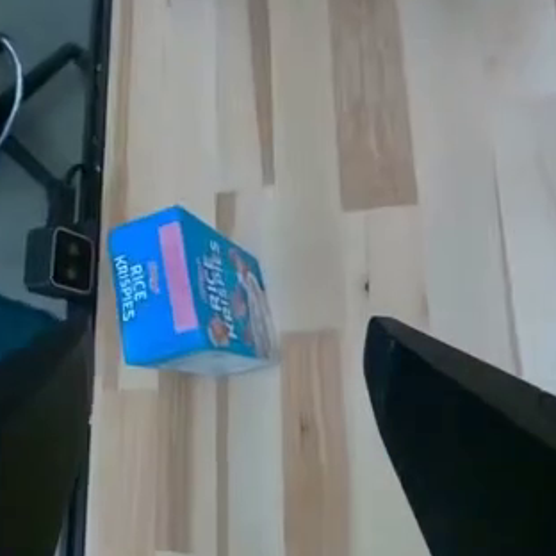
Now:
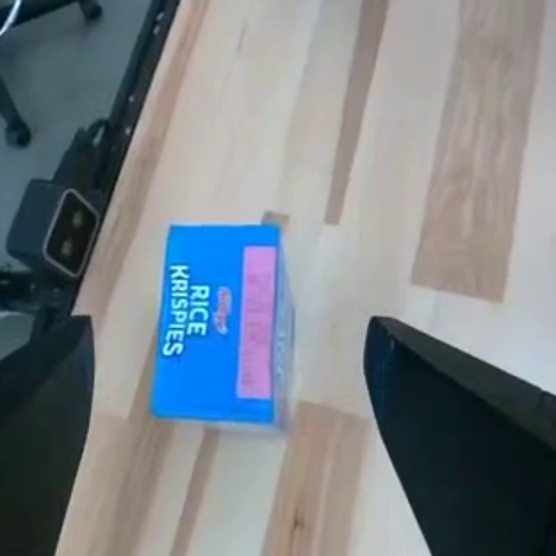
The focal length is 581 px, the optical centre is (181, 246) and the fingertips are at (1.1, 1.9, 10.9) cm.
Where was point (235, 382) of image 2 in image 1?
[173, 324]
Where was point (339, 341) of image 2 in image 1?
[297, 276]
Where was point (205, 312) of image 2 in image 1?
[143, 283]
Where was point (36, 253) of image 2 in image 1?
[47, 284]
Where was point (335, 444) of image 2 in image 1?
[317, 358]
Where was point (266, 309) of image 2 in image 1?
[181, 267]
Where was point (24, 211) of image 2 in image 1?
[29, 255]
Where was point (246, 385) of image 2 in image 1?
[181, 323]
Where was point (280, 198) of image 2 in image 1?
[225, 179]
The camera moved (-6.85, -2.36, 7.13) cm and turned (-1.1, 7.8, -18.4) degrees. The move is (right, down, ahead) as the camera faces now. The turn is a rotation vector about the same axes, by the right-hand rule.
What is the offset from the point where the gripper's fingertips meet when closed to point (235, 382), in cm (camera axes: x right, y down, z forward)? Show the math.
In image 1: (173, 324)
Lens distortion: small
Corrected for the turn = (173, 324) rotated by (1.1, -7.8, 18.4) degrees = (72, 295)
Shift in x = 72 − 235 = -163 px
Pixels from centre = 72 − 181 = -109 px
Depth = (focal length × move right − pixels from centre × move ahead) / shift = (581 × (-6.85) − (-109) × 7.13) / (-163) = (-3979.85 − (-777.17)) / (-163) = -3202.68 / (-163) = 19.6 cm
Right of the camera = (x − centre x) × depth / focal length = (235 − 181) × 19.6 / 581 = 1.8 cm
Down from the camera = (y − centre y) × depth / focal length = (382 − 246) × 19.6 / 581 = 4.6 cm
Offset = (right, down, depth) − fingertips = (1.8, 4.6, 19.6) − (1.1, 1.9, 10.9) = (0.7, 2.7, 8.7) cm
Between the fingers? no
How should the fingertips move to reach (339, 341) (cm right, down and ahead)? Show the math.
In image 1: (297, 276)
Lens distortion: small
Corrected for the turn = (297, 276) rotated by (1.1, -7.8, 18.4) degrees = (204, 287)
Shift in x = 204 − 339 = -135 px
Pixels from centre = 204 − 181 = 23 px
Depth = (focal length × move right − pixels from centre × move ahead) / shift = (581 × (-6.85) − 23 × 7.13) / (-135) = (-3979.85 − 163.99) / (-135) = -4143.84 / (-135) = 30.7 cm
Right of the camera = (x − centre x) × depth / focal length = (339 − 181) × 30.7 / 581 = 8.3 cm
Down from the camera = (y − centre y) × depth / focal length = (341 − 246) × 30.7 / 581 = 5.0 cm
Offset = (right, down, depth) − fingertips = (8.3, 5.0, 30.7) − (1.1, 1.9, 10.9) = (7.2, 3.1, 19.8) cm
Between the fingers? no
